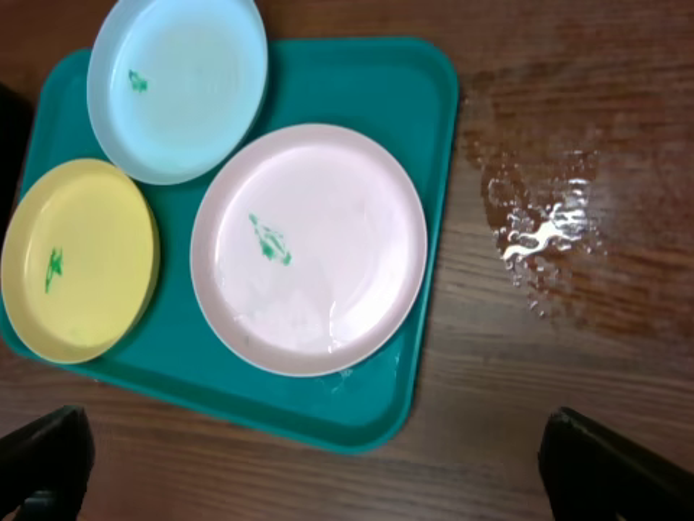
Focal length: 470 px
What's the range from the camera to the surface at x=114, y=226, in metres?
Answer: 0.419 m
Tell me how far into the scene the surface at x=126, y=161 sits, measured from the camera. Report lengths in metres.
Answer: 0.409 m
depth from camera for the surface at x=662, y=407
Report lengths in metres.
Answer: 0.290 m
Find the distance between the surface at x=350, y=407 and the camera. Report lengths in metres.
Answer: 0.343 m
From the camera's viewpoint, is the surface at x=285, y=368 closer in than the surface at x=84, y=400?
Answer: yes
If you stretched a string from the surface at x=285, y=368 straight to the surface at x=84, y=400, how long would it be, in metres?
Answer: 0.216 m
